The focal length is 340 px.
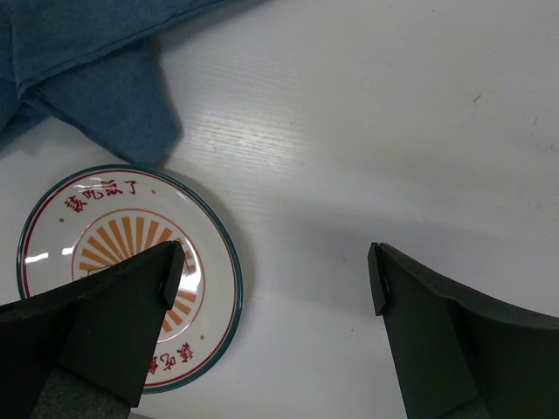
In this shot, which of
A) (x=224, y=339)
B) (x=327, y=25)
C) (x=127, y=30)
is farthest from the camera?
(x=224, y=339)

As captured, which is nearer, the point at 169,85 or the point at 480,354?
the point at 480,354

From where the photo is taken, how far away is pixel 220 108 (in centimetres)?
27.8

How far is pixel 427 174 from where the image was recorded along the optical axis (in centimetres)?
27.0

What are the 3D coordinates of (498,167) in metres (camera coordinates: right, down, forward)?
(0.164, -0.031, 0.264)

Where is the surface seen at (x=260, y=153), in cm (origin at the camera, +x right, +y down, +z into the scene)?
(-2.2, -4.4, 28.0)

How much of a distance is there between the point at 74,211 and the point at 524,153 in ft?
1.214

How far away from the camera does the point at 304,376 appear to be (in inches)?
11.96

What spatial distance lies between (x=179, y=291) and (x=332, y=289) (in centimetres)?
13.2

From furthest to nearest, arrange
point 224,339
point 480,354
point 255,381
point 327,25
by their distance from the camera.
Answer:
1. point 255,381
2. point 224,339
3. point 327,25
4. point 480,354

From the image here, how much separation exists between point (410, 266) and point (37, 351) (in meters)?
0.102

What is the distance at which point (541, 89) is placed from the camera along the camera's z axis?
9.99 inches

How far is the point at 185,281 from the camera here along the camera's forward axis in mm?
297

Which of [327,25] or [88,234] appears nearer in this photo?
[327,25]

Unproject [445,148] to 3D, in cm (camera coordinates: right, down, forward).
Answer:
(12.4, -4.5, 26.6)

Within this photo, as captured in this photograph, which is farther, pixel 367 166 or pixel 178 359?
pixel 178 359

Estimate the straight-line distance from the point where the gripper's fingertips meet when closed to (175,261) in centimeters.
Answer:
4.4

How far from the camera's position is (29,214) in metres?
0.285

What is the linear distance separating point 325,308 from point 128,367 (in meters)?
0.207

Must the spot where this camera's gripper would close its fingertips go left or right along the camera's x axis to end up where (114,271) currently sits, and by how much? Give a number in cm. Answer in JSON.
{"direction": "left", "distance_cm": 4.8}

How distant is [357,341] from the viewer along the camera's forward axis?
0.294 metres

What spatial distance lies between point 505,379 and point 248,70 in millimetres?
262

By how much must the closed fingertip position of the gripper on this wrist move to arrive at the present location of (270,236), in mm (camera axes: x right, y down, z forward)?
(-8, 6, 140)

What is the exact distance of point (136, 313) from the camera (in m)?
0.112

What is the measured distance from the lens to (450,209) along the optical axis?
0.272m

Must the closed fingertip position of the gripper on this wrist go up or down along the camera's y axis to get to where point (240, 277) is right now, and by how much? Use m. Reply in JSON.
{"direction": "down", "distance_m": 0.037}

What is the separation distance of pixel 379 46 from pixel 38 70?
247 millimetres
